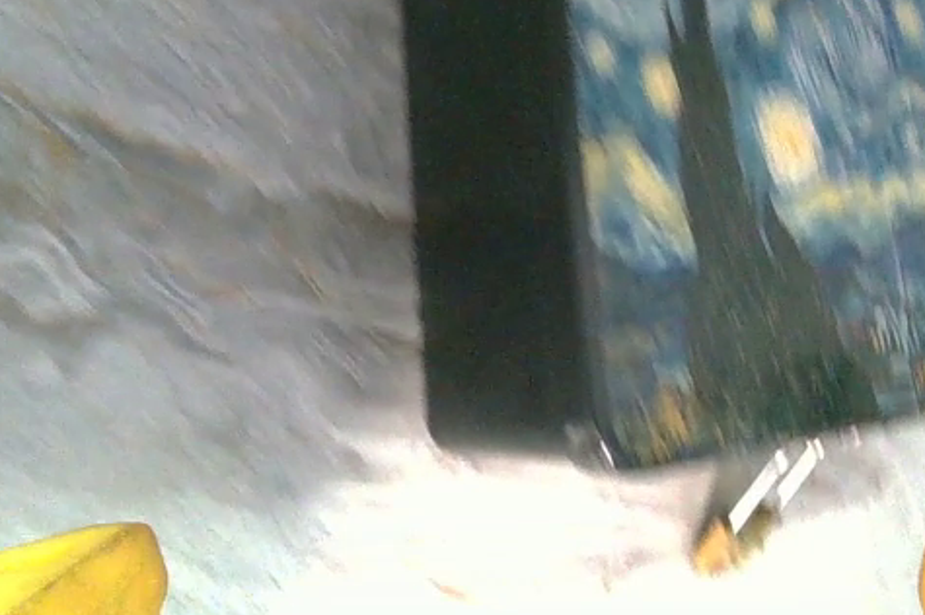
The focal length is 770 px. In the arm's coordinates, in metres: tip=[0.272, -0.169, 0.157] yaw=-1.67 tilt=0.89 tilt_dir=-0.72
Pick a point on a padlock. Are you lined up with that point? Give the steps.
Padlock: pixel (752, 512)
Where the gripper would land if it went straight down: (231, 504)
Error right in the image ≈ 0.187 m
Error up in the image ≈ -0.008 m
Image right, in the arm's axes = (cos(yaw), sin(yaw)) = (cos(-1.67), sin(-1.67)) = (-0.099, -0.995)
Image up, in the arm's axes = (-sin(yaw), cos(yaw)) = (0.995, -0.099)
Move = error right * image right + error up * image up = 0.187 * (-0.099, -0.995) + (-0.008) * (0.995, -0.099) = (-0.026, -0.185) m
Target = tip + move = (0.272, -0.169) + (-0.026, -0.185) = (0.246, -0.354) m
Distance to move = sqrt((-0.026)^2 + (-0.185)^2) = 0.187 m
Lined up (within 0.02 m)? 0.187 >= 0.02, so no
